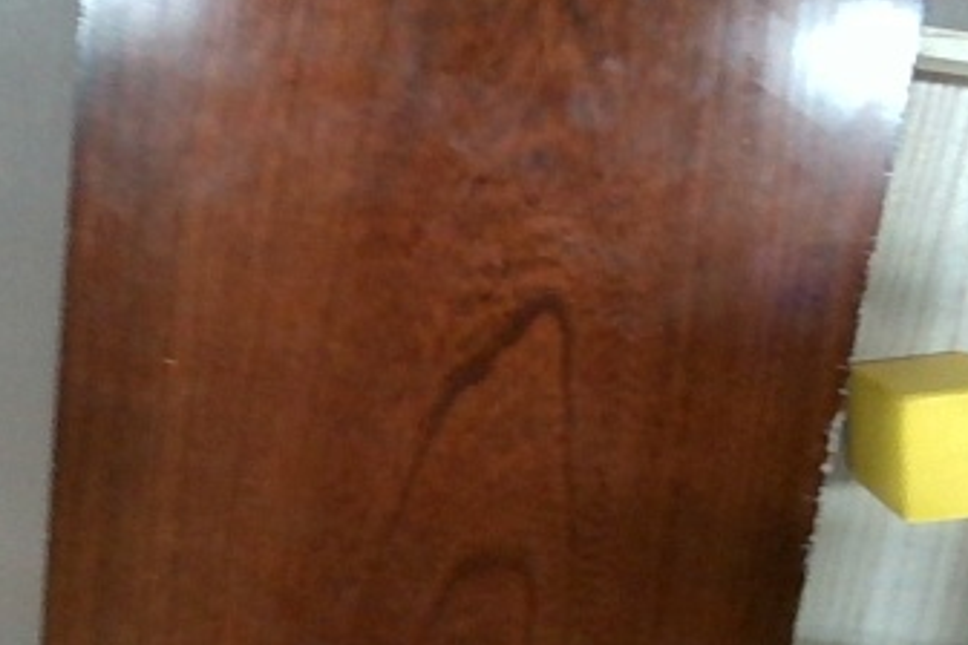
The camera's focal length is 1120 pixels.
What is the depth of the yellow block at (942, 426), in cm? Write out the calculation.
True size ≈ 6.4 cm
Edges: (942, 355), (942, 519)
Size in pixels = 519 - 355 = 164 px
Depth = focal length × true size / size in pixels = 1120 × 6.4 / 164 = 43.7 cm
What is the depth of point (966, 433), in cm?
40.1
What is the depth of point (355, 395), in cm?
36.9
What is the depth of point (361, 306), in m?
0.363
